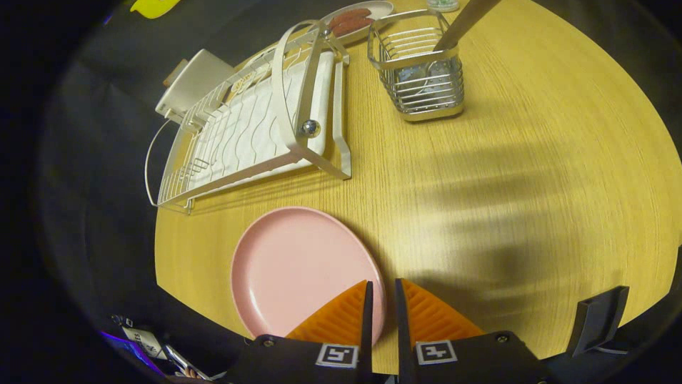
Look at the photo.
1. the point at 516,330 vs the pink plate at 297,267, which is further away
the pink plate at 297,267
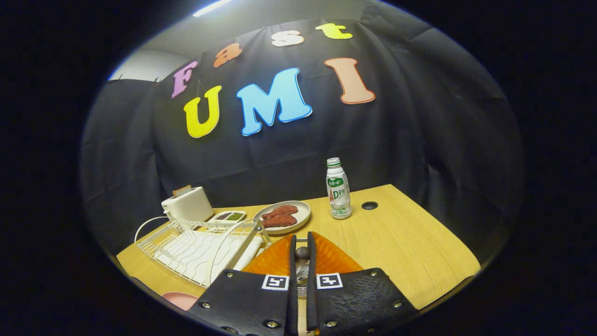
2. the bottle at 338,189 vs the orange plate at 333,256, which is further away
the bottle
